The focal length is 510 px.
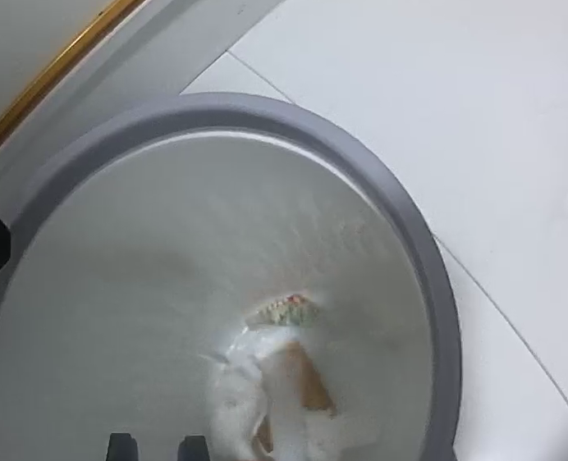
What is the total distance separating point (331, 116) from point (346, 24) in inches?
4.20

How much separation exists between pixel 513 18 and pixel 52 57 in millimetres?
405

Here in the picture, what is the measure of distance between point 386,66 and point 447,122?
0.256 feet

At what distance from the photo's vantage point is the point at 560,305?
31.8 cm

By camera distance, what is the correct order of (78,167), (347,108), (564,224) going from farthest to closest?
1. (347,108)
2. (564,224)
3. (78,167)

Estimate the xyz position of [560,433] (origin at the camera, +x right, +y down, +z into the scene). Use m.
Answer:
(0.196, 0.122, 0.287)

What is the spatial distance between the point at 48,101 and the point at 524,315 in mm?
406

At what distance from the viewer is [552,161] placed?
35.2 cm

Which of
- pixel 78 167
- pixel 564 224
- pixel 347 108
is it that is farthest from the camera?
pixel 347 108

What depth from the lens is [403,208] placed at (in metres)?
0.14

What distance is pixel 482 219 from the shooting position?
358 millimetres

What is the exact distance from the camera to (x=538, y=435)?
29.2cm

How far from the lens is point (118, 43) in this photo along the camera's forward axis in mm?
398

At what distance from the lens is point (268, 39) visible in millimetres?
481

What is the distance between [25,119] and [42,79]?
3.9cm

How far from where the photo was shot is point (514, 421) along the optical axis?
301 mm

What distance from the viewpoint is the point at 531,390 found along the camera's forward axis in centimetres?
30.5

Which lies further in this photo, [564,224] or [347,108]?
[347,108]

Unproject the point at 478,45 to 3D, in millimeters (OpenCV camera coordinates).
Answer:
(179, -166, 406)

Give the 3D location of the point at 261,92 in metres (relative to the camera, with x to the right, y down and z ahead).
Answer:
(-0.017, -0.129, 0.464)

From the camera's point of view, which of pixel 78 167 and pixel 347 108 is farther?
pixel 347 108

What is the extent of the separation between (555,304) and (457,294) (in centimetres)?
7.4
